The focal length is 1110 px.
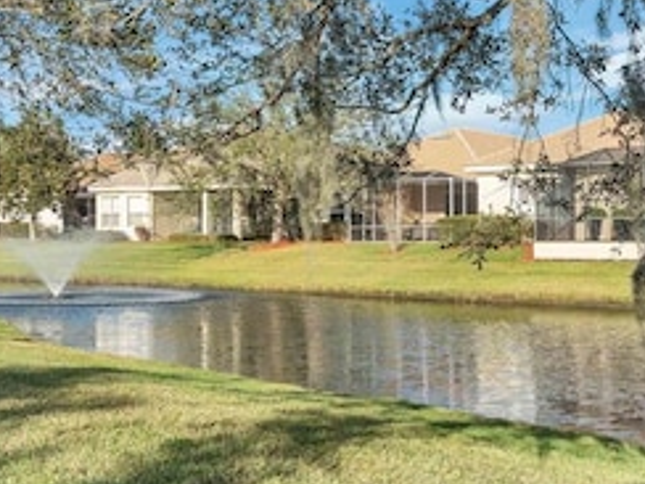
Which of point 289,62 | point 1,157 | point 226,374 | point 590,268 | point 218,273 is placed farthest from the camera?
point 218,273

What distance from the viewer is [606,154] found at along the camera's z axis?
23.8 feet

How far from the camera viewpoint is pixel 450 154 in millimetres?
40472

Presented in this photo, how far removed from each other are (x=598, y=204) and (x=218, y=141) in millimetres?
2700

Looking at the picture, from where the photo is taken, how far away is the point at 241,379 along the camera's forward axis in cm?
1386

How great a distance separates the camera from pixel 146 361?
15.9 m

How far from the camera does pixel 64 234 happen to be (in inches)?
2028

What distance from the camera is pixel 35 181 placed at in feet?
21.6

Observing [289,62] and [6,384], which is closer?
[289,62]

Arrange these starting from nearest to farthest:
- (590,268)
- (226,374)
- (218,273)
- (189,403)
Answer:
(189,403) → (226,374) → (590,268) → (218,273)

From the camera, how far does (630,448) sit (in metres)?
9.99

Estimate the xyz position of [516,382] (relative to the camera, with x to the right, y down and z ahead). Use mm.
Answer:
(2682, 1931, 15071)

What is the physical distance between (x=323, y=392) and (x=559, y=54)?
305 inches

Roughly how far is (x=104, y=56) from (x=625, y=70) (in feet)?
21.3

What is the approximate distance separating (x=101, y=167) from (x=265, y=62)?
1.52 meters

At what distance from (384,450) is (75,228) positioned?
4695 centimetres

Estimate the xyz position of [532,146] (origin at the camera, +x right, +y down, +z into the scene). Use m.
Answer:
(1.68, -0.76, 8.69)

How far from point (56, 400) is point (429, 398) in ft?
19.3

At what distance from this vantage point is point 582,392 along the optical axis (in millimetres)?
14125

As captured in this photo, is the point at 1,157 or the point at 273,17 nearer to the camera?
the point at 273,17

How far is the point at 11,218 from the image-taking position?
4810 centimetres

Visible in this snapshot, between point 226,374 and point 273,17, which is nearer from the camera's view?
point 273,17

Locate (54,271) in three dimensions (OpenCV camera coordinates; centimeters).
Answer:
(-881, 96, 3806)
